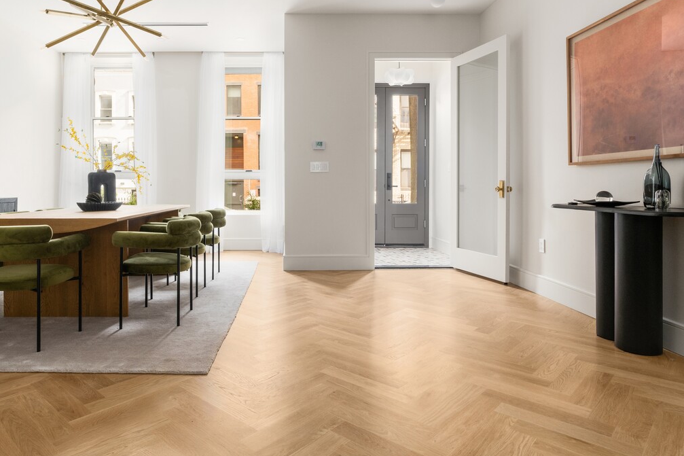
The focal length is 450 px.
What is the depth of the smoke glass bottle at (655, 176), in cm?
271.4
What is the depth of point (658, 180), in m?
2.654
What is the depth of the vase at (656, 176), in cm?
271.4
